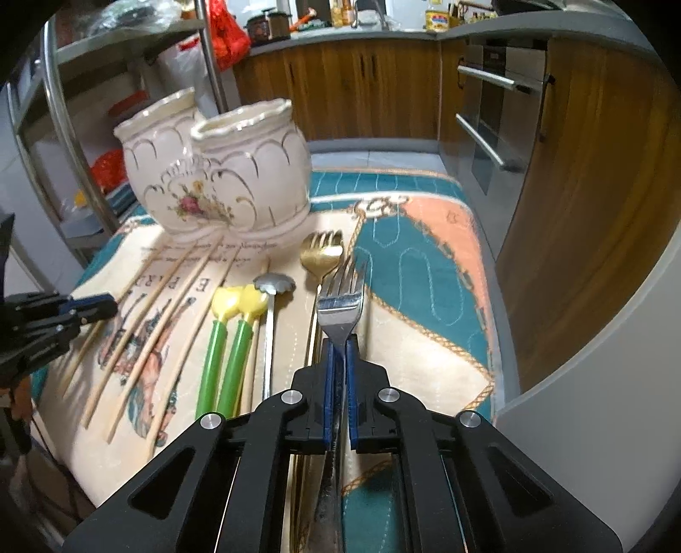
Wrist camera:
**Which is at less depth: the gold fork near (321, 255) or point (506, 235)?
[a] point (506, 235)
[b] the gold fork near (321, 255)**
[b]

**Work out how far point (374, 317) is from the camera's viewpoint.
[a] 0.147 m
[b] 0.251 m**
[a]

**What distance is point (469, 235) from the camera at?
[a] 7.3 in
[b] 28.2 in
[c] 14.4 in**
[a]

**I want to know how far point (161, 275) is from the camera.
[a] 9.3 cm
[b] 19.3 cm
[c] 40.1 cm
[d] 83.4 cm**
[b]

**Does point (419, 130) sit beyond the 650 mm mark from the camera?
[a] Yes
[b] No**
[a]

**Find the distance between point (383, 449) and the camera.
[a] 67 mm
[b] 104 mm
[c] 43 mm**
[a]

